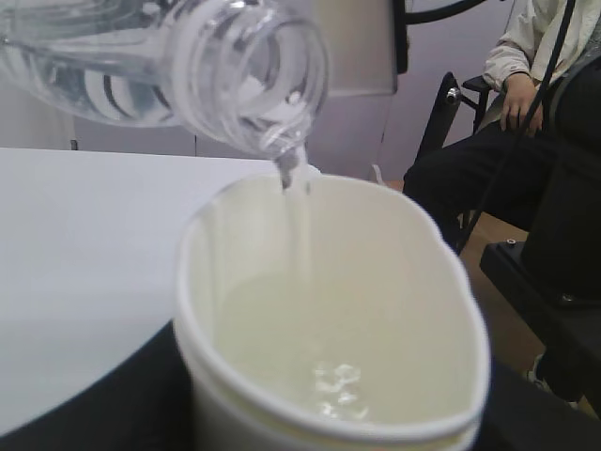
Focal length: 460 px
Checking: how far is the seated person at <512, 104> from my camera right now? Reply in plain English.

It's roughly 1174 millimetres from the lens.

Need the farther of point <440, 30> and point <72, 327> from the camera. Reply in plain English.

Point <440, 30> is farther.

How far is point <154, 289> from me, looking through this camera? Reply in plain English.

That's 324 millimetres.

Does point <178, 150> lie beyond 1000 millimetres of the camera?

Yes.

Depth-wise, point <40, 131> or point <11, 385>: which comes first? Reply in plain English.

Looks like point <11, 385>.

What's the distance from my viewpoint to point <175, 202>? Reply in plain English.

It's about 430 millimetres away.

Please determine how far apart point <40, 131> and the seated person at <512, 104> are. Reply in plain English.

Approximately 1192 millimetres.

